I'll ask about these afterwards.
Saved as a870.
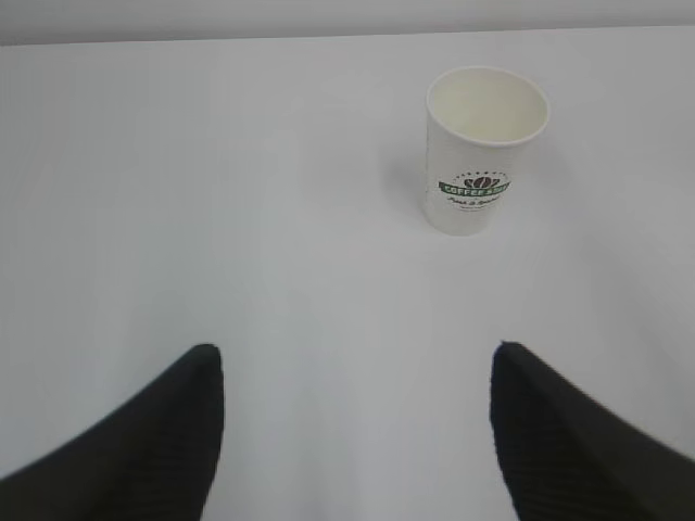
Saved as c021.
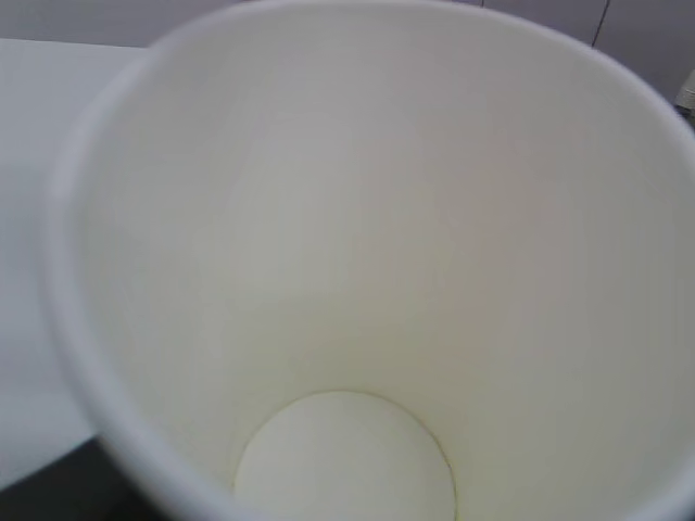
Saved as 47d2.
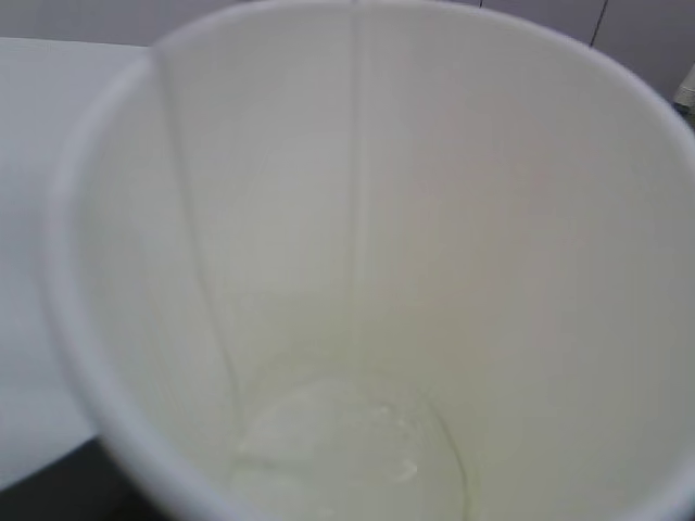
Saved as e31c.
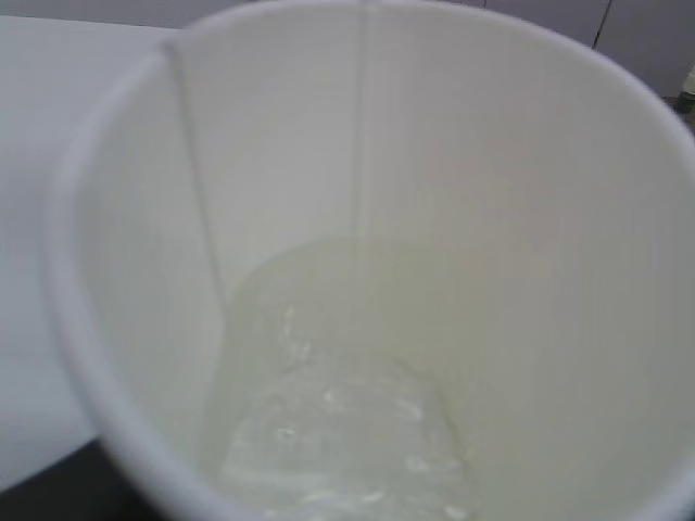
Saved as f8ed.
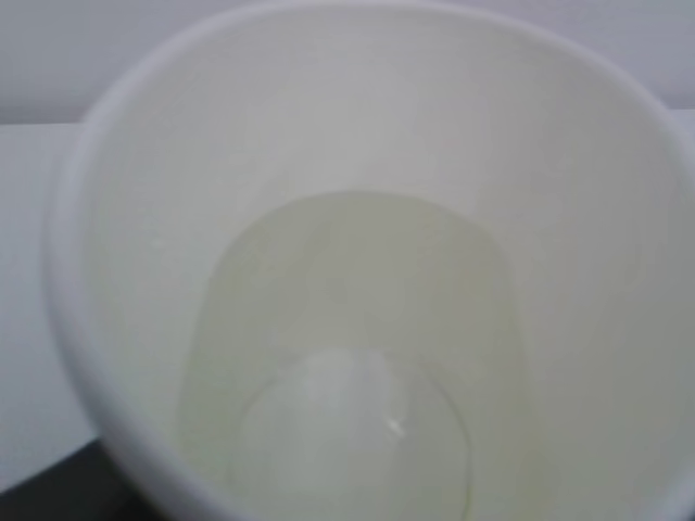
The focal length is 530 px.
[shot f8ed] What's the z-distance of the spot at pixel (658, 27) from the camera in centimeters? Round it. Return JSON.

{"answer_cm": 34}

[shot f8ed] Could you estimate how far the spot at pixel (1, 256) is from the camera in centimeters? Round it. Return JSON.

{"answer_cm": 23}

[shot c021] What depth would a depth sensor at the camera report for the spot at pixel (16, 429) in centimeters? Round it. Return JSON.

{"answer_cm": 19}

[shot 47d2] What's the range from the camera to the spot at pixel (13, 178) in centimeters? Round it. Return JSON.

{"answer_cm": 30}

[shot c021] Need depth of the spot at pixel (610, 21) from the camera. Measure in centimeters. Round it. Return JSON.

{"answer_cm": 126}

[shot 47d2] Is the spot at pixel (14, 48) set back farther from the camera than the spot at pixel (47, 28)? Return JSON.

{"answer": false}

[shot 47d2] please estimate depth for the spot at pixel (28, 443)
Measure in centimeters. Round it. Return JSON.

{"answer_cm": 19}

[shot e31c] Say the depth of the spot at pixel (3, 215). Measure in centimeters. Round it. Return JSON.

{"answer_cm": 28}

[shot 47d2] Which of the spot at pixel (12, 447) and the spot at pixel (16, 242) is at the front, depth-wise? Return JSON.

{"answer": "spot at pixel (12, 447)"}

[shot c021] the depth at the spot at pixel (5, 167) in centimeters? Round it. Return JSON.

{"answer_cm": 31}

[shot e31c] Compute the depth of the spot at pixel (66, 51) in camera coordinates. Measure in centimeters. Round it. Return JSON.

{"answer_cm": 42}

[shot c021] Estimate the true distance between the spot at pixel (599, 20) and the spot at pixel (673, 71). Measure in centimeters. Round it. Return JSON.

{"answer_cm": 25}

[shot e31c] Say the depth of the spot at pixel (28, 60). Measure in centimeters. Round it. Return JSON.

{"answer_cm": 40}

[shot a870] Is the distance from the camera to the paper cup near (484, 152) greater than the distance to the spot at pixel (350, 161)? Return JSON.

{"answer": false}

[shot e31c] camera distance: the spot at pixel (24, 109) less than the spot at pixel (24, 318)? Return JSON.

{"answer": false}

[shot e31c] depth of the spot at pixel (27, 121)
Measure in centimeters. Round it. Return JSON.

{"answer_cm": 34}

